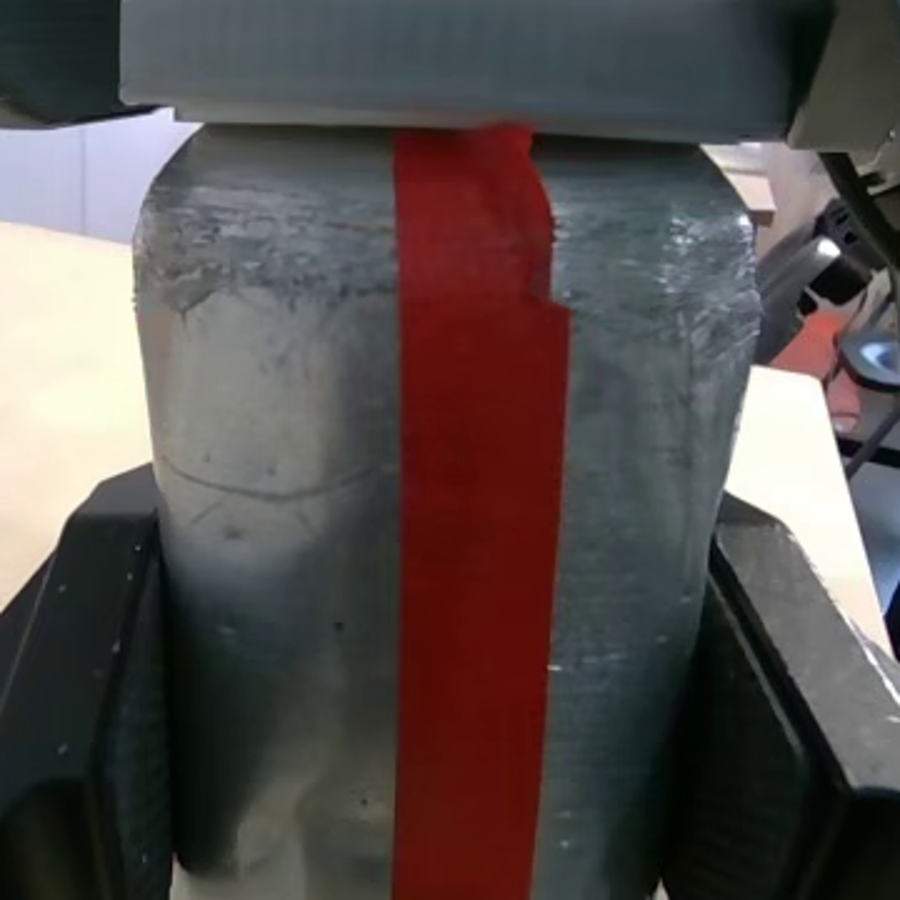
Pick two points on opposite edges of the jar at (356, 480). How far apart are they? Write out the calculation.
Physical size ~ 3.9 cm
Edge pixels: (158, 480), (723, 480)
Size in pixels = 723 - 158 = 565 px
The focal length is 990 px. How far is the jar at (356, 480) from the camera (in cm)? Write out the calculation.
Distance from the camera = focal length * physical size / size in pixels = 990 * 3.9 / 565 = 6.8 cm
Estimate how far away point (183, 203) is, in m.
0.065
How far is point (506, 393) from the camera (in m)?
0.060
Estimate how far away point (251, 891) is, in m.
0.075
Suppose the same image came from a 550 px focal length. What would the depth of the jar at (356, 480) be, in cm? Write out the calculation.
Distance from the camera = focal length * physical size / size in pixels = 550 * 3.9 / 565 = 3.8 cm
